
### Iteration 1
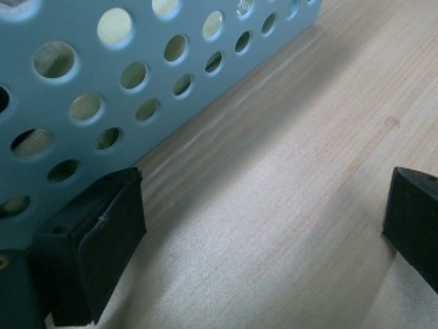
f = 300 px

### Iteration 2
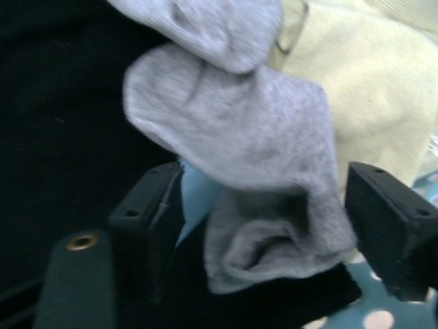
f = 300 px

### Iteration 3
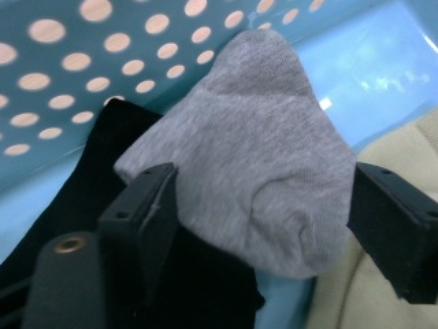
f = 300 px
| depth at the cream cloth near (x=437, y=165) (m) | 0.138 |
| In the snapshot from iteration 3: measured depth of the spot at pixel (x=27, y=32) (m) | 0.086 |
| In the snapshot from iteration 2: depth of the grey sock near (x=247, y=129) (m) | 0.104 |
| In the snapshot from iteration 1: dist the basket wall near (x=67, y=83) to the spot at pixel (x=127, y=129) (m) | 0.027 |
